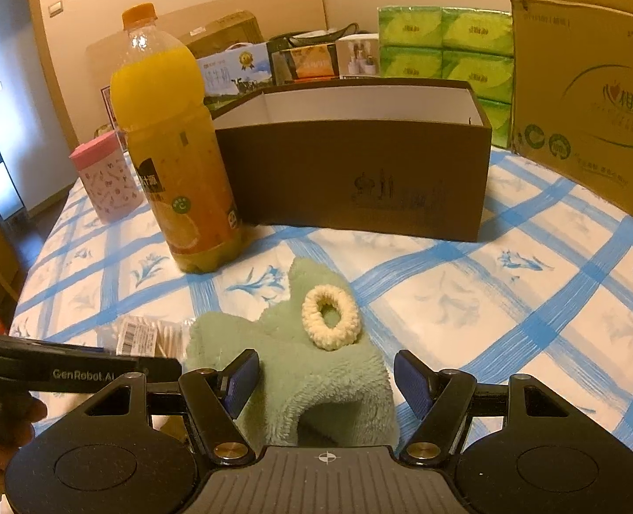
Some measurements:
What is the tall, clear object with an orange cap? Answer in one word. Bottle
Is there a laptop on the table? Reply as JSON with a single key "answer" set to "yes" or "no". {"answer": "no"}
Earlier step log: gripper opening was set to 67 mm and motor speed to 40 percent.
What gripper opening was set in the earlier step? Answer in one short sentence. The gripper opening was set to 67 mm.
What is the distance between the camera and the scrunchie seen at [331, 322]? It's roughly 22.3 cm from the lens.
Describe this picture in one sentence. A black gripper reaches toward a pale green cloth with a cream fuzzy ring on it, on a blue and white tablecloth with a bottle of orange drink and several boxes behind.
